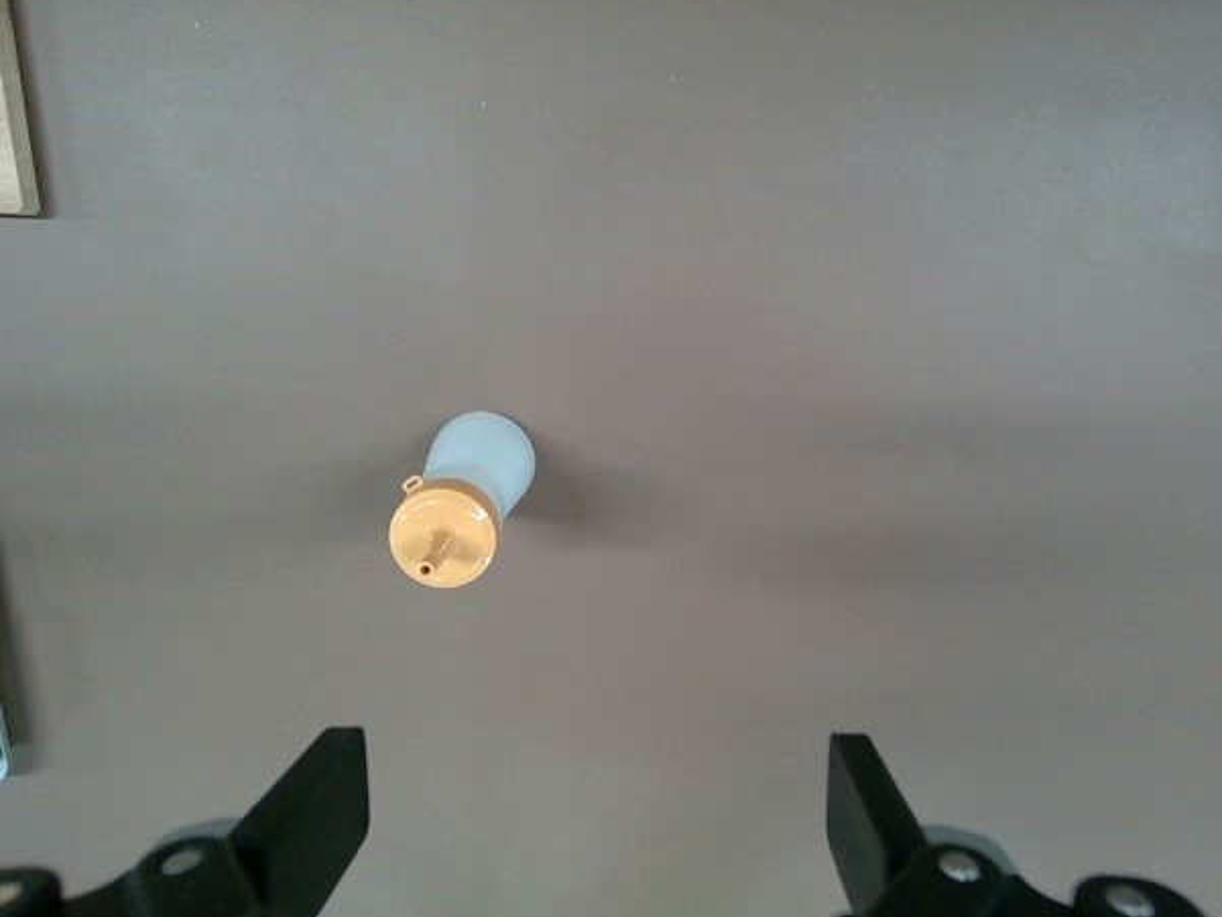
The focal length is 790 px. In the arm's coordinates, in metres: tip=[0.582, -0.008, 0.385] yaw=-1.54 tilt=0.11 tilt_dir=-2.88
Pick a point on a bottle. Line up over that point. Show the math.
Bottle: pixel (462, 505)
Going straight down, the gripper lands at: (618, 424)
Gap right in the image ≈ -0.075 m
Gap up in the image ≈ -0.011 m
Image right, in the arm's axes = (cos(yaw), sin(yaw)) = (cos(-1.54), sin(-1.54)) = (0.031, -1.000)
Image up, in the arm's axes = (-sin(yaw), cos(yaw)) = (1.000, 0.031)
Move = gap right * image right + gap up * image up = -0.075 * (0.031, -1.000) + (-0.011) * (1.000, 0.031) = (-0.013, 0.075) m
Goal = tip + move = (0.582, -0.008) + (-0.013, 0.075) = (0.569, 0.067) m
Length of the move = sqrt((-0.013)^2 + 0.075^2) = 0.076 m
Already lined up (within 0.02 m)? 0.076 >= 0.02, so no
